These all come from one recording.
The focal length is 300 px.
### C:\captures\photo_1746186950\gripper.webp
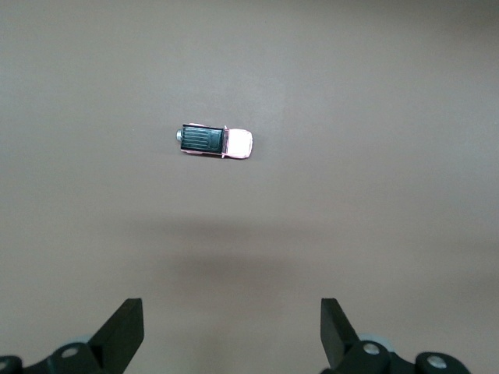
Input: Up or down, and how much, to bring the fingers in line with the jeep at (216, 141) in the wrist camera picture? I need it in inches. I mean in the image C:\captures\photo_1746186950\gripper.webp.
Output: Measured in the wrist cam image, the jeep at (216, 141)'s vertical distance from the end effector's aim line is 4.5 inches up.
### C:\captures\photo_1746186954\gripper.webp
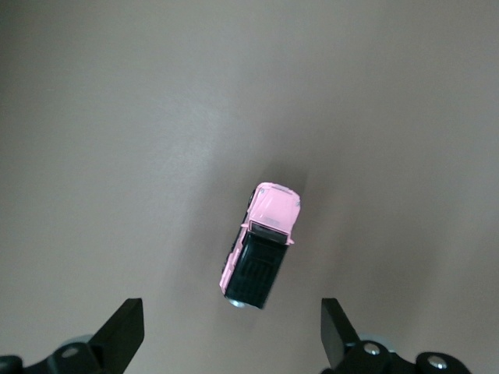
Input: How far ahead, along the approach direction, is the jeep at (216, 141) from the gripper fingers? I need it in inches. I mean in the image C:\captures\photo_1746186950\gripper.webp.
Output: For the fingertips to be even with the jeep at (216, 141), the arm must advance 14.7 inches.
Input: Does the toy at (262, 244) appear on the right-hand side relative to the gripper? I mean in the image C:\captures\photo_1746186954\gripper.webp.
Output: yep
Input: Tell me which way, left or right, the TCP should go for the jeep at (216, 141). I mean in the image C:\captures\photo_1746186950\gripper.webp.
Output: Compared with the jaws, the jeep at (216, 141) is off to the left.
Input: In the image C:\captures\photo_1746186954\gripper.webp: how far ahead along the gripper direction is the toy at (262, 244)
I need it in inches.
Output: The forward offset of the toy at (262, 244) from the gripper's fingertips along the approach axis is 4.3 inches.
